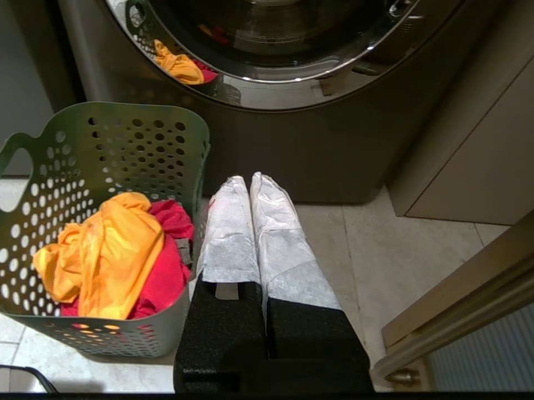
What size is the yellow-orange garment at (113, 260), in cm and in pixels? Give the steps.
True span ≈ 21.2 cm
Edges: (52, 297), (162, 231)
Span in the image = √((162 − 52)² + (297 − 231)²) = 128 px
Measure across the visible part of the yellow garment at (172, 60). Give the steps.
True span ≈ 9.7 cm
Edges: (155, 48), (203, 83)
Span in the image = √((203 − 155)² + (83 − 48)²) = 59 px
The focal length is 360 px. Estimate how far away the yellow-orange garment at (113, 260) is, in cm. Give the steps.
Distance = focal length × true span ÷ span in the image = 360 × 21.2 ÷ 128 = 59.6 cm
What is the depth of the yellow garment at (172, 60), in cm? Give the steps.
Distance = focal length × true span ÷ span in the image = 360 × 9.7 ÷ 59 = 59.2 cm
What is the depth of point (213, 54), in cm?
59.5
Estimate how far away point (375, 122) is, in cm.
68.3
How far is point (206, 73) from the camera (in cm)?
61.0
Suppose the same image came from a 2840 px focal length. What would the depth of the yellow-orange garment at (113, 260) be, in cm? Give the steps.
Distance = focal length × true span ÷ span in the image = 2840 × 21.2 ÷ 128 = 470.4 cm
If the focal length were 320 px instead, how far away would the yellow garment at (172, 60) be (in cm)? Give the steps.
Distance = focal length × true span ÷ span in the image = 320 × 9.7 ÷ 59 = 52.6 cm
